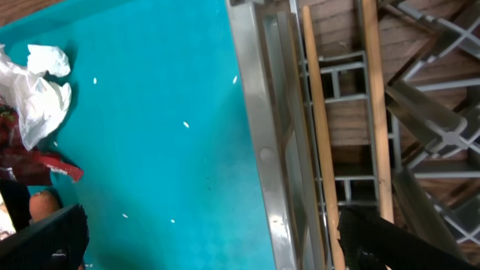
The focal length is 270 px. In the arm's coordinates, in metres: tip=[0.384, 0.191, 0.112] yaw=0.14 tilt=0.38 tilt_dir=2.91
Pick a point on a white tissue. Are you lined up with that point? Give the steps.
White tissue: pixel (37, 97)
Going straight down, the gripper lands at: (269, 125)
Error right in the image: about -0.207 m
Error up in the image: about 0.010 m
Image right, in the arm's axes = (cos(yaw), sin(yaw)) = (cos(0.14), sin(0.14)) = (0.990, 0.140)
Image up, in the arm's axes = (-sin(yaw), cos(yaw)) = (-0.140, 0.990)
Move = error right * image right + error up * image up = -0.207 * (0.990, 0.140) + 0.010 * (-0.140, 0.990) = (-0.206, -0.019) m
New position = tip + move = (0.384, 0.191) + (-0.206, -0.019) = (0.178, 0.172) m
Length of the move = sqrt((-0.206)^2 + (-0.019)^2) = 0.207 m
Lined up (within 0.02 m)? 0.207 >= 0.02, so no
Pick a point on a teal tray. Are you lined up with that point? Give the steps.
Teal tray: pixel (139, 30)
Going straight down, the gripper lands at: (269, 125)
Error right in the image: about -0.110 m
Error up in the image: about 0.067 m
Image right, in the arm's axes = (cos(yaw), sin(yaw)) = (cos(0.14), sin(0.14)) = (0.990, 0.140)
Image up, in the arm's axes = (-sin(yaw), cos(yaw)) = (-0.140, 0.990)
Move = error right * image right + error up * image up = -0.110 * (0.990, 0.140) + 0.067 * (-0.140, 0.990) = (-0.118, 0.051) m
New position = tip + move = (0.384, 0.191) + (-0.118, 0.051) = (0.266, 0.242) m
Length of the move = sqrt((-0.118)^2 + 0.051^2) = 0.129 m
Lined up (within 0.02 m)? 0.129 >= 0.02, so no
